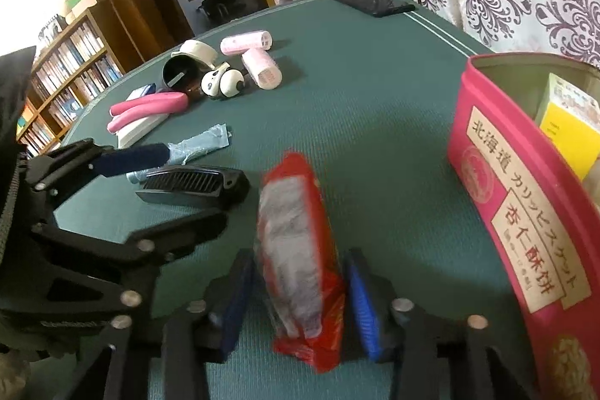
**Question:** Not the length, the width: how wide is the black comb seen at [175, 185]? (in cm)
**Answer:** 2.8 centimetres, roughly.

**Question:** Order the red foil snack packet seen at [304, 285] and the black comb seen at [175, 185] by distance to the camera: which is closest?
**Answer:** The nearer one is the red foil snack packet.

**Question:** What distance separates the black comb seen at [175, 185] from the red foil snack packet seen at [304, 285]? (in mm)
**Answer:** Roughly 124 millimetres in a straight line.

